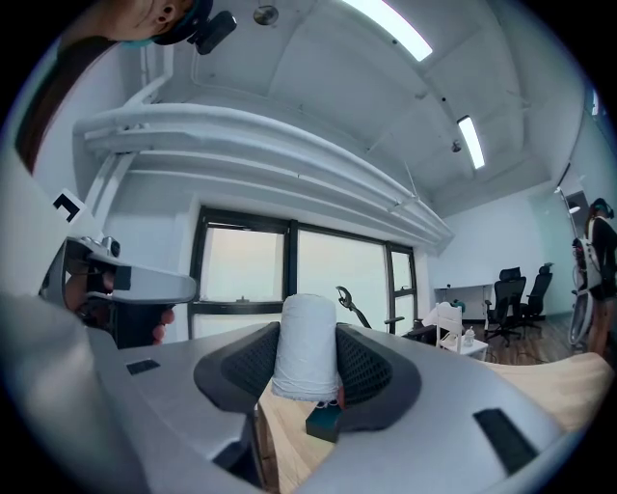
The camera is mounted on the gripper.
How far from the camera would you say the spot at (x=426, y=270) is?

About 2.385 m.

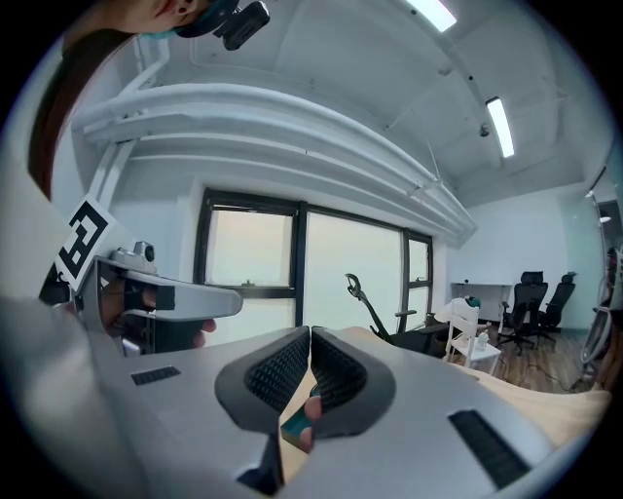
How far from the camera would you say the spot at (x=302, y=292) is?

About 1.331 m.

